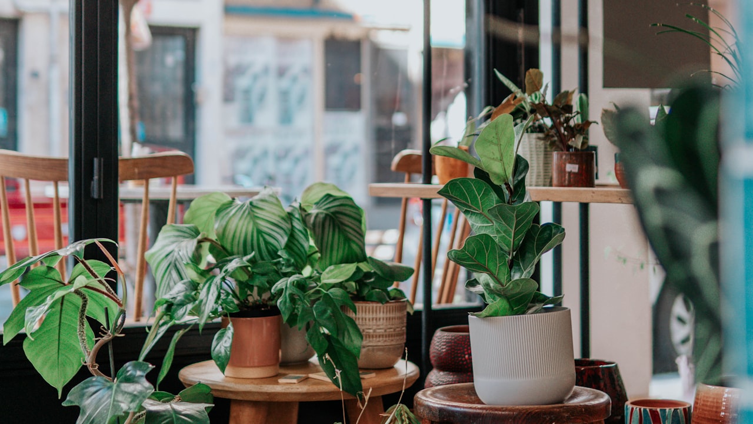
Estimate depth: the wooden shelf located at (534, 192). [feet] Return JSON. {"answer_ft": 7.6}
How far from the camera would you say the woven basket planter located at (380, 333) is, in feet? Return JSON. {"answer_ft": 8.1}
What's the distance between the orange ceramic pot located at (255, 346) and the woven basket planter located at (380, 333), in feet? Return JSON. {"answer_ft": 0.9}
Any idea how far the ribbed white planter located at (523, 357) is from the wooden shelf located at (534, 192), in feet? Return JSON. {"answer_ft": 1.7}
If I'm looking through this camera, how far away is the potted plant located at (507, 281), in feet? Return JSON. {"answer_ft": 6.4}
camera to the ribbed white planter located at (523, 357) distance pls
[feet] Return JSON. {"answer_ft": 6.3}
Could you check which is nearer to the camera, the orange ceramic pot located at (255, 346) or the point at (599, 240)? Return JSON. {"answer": "orange ceramic pot located at (255, 346)"}
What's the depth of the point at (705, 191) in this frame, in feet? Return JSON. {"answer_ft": 3.4}
